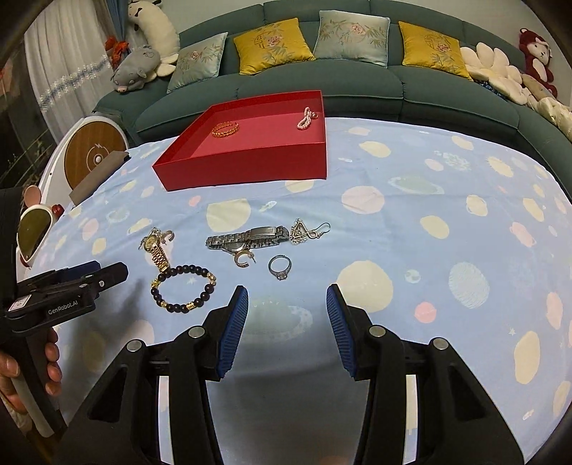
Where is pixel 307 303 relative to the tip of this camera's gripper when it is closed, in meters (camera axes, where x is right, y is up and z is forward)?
(0.015, -0.019, 0.036)

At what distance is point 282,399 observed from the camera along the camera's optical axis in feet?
0.392

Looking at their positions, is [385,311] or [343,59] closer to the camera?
[385,311]

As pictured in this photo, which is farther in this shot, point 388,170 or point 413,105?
point 413,105

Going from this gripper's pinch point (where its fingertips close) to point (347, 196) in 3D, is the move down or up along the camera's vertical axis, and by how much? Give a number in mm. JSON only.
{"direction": "up", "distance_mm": 75}

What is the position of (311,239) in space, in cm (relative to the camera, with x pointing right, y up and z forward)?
(2.4, -0.7, 20.6)

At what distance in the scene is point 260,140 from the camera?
35.4cm

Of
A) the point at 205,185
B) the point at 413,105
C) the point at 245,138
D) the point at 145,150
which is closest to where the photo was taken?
the point at 205,185

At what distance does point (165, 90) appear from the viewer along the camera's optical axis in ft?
3.678

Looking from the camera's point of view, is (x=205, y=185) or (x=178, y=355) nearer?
(x=178, y=355)

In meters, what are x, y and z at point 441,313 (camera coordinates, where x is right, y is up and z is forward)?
(0.125, -0.066, 0.136)

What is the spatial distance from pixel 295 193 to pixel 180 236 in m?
0.144

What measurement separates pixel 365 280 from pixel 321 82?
0.859 metres

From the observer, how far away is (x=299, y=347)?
0.144 metres

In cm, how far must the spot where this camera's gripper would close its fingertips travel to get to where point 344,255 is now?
7.9

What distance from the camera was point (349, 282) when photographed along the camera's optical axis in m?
0.171

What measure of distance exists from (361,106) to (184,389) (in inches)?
37.65

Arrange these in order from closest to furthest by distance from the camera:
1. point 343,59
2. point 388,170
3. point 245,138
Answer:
point 388,170
point 245,138
point 343,59

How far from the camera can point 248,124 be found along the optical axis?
1.346 feet

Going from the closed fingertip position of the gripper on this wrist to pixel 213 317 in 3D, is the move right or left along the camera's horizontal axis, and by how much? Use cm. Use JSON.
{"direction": "left", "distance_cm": 3.3}

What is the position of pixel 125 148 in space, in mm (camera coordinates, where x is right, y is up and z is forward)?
(-983, 507, 1008)

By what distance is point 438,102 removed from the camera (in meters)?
0.618

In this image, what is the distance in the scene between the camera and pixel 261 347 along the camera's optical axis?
148mm

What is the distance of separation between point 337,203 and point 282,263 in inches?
3.57

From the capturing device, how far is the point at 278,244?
209 mm

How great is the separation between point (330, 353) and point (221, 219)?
17.9 cm

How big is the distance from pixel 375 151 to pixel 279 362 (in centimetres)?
29.1
